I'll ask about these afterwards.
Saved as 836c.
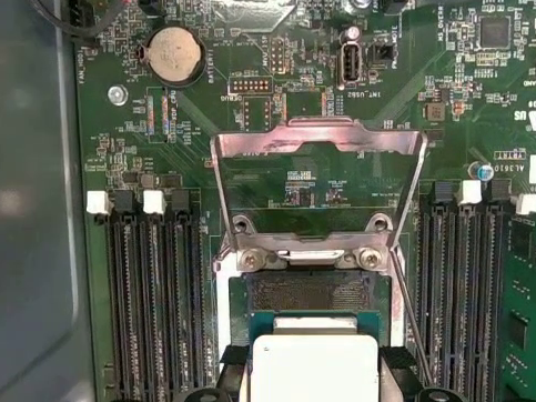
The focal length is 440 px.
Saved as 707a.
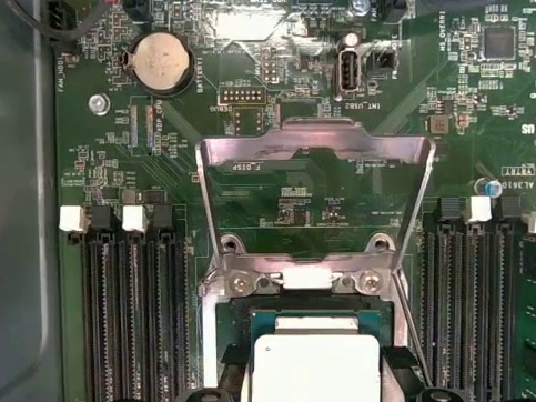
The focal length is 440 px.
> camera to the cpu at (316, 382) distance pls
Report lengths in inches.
5.7 inches
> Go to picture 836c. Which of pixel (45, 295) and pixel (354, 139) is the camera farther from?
pixel (45, 295)
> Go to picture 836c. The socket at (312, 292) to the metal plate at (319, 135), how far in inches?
2.8 inches
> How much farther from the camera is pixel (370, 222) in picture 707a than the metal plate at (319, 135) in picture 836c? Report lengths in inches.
1.6 inches
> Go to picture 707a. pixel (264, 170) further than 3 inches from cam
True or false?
true
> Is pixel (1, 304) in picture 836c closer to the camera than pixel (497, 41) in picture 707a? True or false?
true
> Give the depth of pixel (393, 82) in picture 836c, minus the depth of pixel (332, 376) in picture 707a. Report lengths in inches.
1.0 inches
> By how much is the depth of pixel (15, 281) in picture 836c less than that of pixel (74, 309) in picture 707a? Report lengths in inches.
1.0 inches
